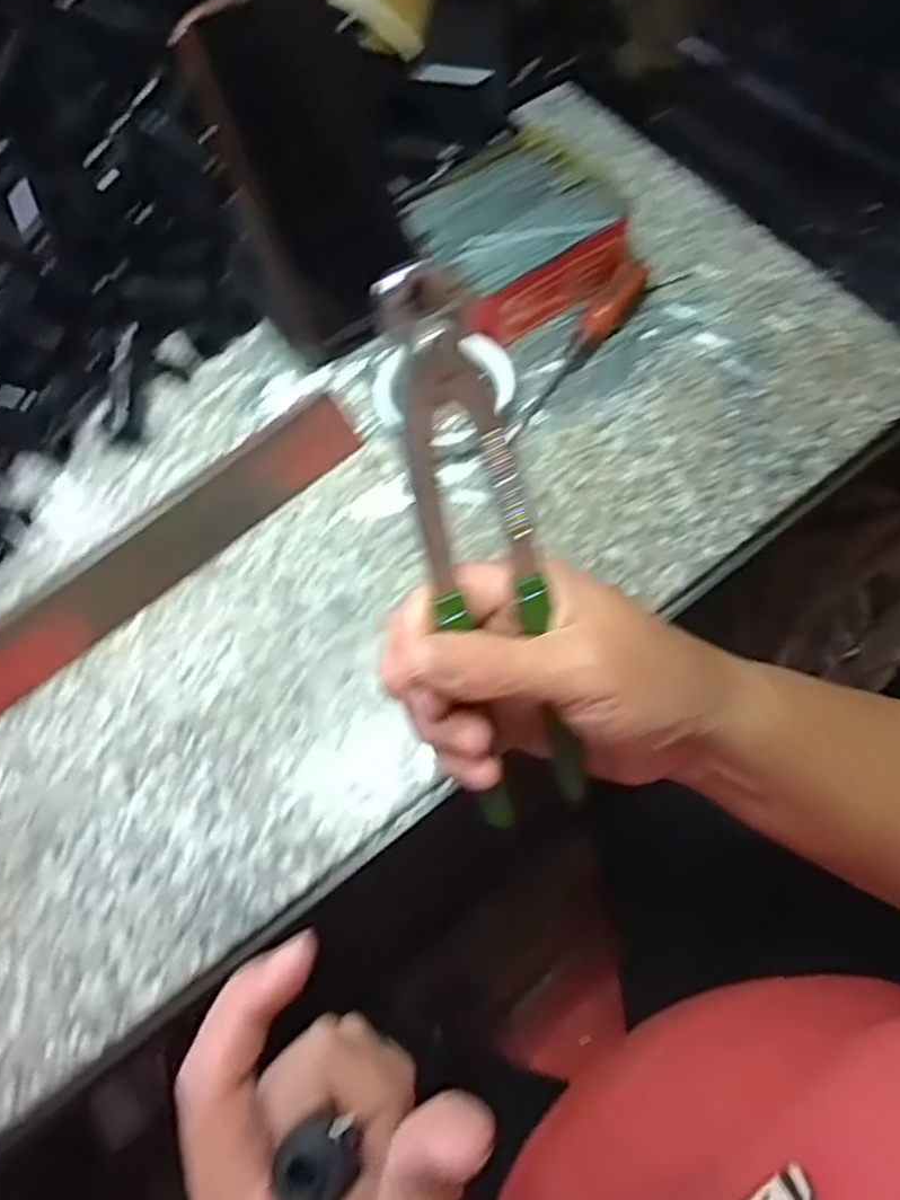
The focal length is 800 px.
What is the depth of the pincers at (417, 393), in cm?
26.2
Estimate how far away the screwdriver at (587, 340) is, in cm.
46.6
